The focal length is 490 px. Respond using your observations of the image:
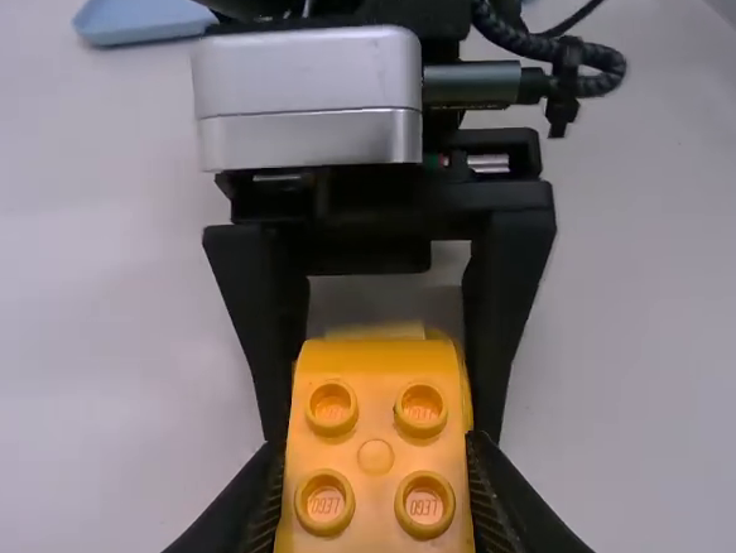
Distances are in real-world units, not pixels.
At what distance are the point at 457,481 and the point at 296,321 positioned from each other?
0.09 m

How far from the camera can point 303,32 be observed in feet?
0.28

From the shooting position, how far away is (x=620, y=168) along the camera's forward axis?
0.835 feet

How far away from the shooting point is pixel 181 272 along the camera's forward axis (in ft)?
0.77

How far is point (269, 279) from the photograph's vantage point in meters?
0.14

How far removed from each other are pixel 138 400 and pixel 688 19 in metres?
0.42

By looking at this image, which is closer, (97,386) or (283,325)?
(283,325)

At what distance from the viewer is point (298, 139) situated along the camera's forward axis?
0.307ft

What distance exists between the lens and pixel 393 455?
8.4 cm

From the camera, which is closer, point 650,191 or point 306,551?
point 306,551

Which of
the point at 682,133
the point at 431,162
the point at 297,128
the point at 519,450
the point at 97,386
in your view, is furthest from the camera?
the point at 682,133

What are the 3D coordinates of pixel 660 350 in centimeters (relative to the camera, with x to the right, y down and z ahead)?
(11.3, 2.8, 18.7)

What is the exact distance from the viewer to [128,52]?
0.39m

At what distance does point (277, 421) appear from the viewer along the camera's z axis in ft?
0.49

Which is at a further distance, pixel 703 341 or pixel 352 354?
pixel 703 341

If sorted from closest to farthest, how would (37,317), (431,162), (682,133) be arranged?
(431,162) < (37,317) < (682,133)

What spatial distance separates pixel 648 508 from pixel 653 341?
0.07 m

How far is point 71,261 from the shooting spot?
24.7cm

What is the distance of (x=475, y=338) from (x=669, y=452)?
0.267ft

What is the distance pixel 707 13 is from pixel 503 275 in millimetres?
352

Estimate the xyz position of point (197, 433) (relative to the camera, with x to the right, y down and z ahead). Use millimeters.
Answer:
(-63, 58, 182)

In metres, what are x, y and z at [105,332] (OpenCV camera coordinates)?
(-0.115, 0.025, 0.216)

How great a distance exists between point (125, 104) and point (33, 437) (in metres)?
0.24
